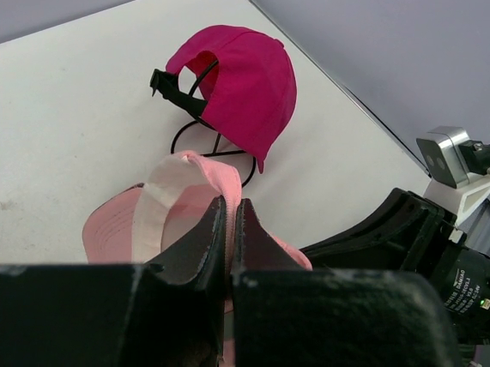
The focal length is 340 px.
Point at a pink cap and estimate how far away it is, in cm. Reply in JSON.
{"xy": [248, 90], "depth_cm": 35.4}
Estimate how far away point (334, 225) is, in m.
0.576
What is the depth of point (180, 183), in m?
0.186
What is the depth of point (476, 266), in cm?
24.1
